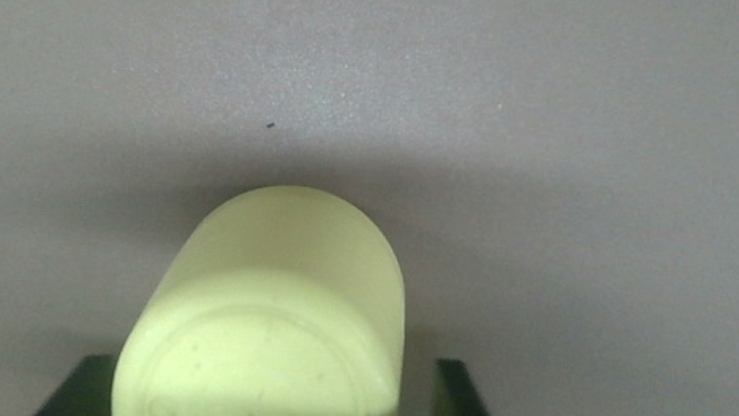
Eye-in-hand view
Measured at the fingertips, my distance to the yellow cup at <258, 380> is 51 mm.
